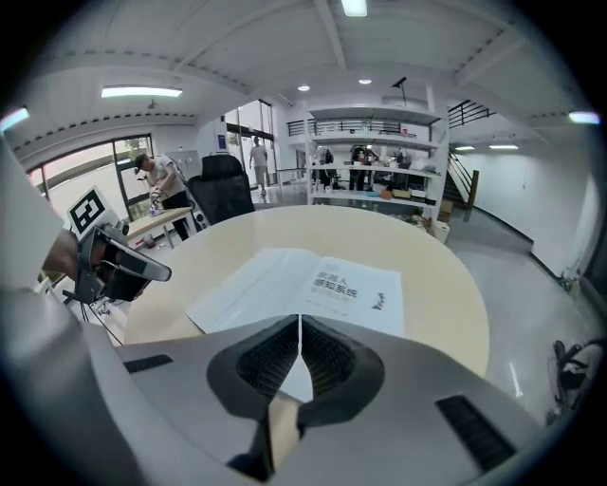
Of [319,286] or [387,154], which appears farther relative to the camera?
[387,154]

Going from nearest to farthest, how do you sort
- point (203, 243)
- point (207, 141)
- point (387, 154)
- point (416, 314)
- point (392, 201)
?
point (416, 314)
point (203, 243)
point (392, 201)
point (207, 141)
point (387, 154)

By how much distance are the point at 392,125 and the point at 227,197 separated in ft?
28.000

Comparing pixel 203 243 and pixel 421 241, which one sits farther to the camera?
pixel 203 243

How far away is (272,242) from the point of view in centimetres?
44.5

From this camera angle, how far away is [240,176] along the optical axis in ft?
3.496

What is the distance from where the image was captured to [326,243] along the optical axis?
415 millimetres

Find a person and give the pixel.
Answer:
(156, 185)

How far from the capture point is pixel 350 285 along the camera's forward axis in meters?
0.256

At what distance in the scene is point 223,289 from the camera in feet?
0.892

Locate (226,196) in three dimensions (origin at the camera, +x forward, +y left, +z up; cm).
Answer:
(98.4, 55.9, 37.5)

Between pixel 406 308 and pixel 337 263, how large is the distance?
0.167 m

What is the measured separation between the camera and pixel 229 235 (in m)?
0.523

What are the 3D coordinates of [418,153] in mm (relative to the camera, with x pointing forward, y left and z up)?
(3646, -4168, 3273)

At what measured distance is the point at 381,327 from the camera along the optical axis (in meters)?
0.176

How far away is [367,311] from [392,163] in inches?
85.76

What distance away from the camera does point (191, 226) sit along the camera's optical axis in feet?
4.360

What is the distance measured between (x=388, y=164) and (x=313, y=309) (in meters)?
2.197

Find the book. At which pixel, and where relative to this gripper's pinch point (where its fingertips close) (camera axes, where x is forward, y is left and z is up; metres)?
[312, 284], offset (0.158, -0.030, -0.018)
